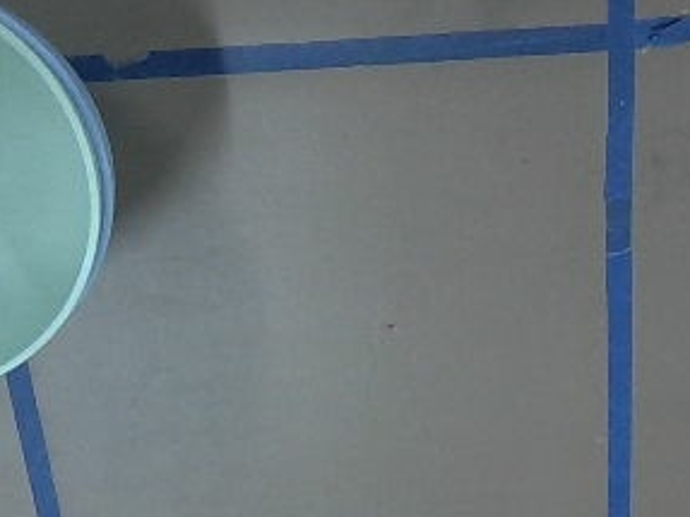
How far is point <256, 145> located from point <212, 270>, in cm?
5.5
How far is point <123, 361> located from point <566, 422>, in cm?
18.6
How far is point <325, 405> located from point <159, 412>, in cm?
7.0
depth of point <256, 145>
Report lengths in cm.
43.7
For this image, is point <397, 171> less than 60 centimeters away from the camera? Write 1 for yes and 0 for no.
1
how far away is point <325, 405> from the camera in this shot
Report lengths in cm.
46.9
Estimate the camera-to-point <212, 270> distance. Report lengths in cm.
45.5
